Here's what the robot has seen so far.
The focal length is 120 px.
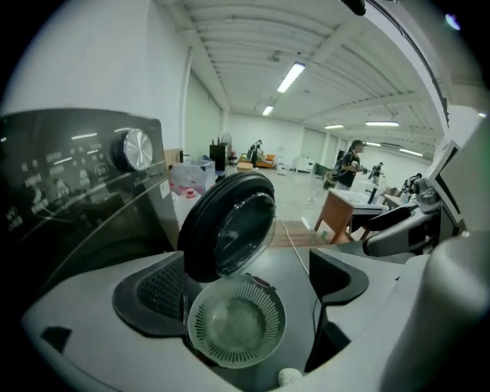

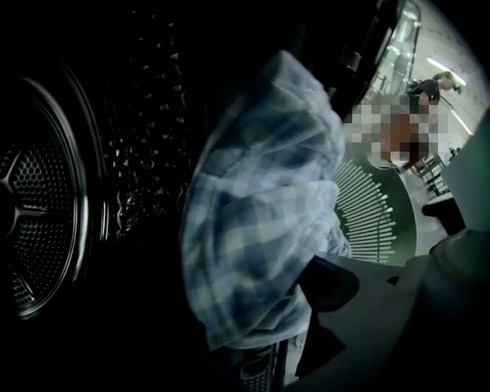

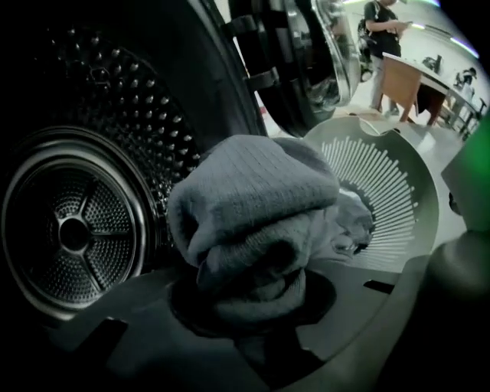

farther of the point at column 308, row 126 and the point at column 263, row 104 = The point at column 308, row 126.
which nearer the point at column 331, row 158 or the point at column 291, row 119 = The point at column 291, row 119.
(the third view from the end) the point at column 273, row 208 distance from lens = 498 mm.
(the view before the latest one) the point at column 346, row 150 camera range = 211 mm.
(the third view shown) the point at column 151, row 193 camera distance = 347 mm.
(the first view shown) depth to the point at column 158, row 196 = 202 mm.
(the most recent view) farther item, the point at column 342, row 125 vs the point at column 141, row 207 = The point at column 141, row 207.
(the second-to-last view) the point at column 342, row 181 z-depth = 305 mm.
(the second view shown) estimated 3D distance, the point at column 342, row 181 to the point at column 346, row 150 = 130 mm.
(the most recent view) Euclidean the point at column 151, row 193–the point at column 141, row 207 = 60 mm.
